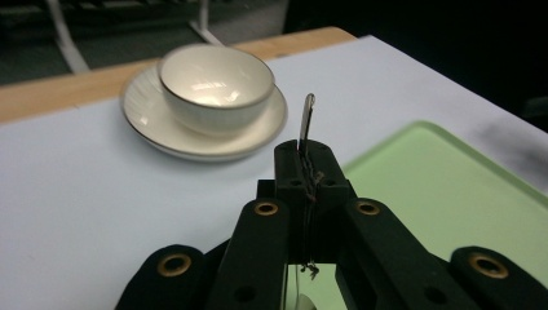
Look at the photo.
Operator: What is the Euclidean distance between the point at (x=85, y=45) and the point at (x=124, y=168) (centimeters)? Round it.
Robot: 158
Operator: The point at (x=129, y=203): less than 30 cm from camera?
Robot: Yes
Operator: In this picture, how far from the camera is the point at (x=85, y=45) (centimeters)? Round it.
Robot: 147
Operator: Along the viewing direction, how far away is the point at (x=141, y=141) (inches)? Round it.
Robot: 12
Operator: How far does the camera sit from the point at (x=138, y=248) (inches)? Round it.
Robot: 9
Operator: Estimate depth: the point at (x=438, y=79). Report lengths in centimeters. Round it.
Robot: 55
